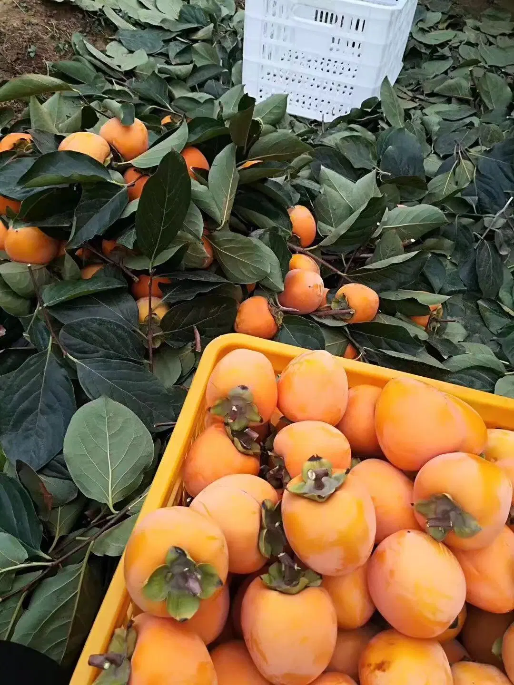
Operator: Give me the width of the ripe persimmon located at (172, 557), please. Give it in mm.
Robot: 68 mm
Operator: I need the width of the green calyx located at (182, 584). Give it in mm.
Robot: 50 mm
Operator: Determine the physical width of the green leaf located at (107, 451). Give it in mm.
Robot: 88 mm
